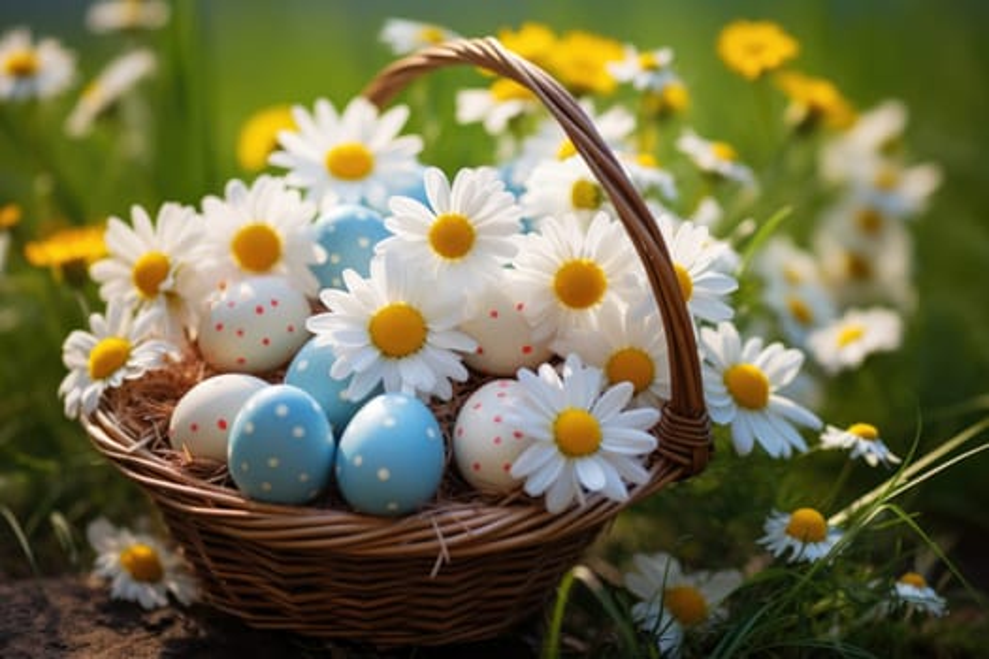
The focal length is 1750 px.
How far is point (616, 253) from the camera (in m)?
0.764
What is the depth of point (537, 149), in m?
0.903
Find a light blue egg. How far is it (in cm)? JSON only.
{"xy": [281, 447], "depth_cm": 69.9}
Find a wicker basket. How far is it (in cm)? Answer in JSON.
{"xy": [439, 541], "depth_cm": 69.3}
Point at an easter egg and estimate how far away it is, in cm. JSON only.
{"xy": [390, 456], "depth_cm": 69.8}
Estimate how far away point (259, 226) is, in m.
0.823
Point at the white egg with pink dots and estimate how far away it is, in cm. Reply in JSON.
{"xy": [490, 435], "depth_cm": 72.7}
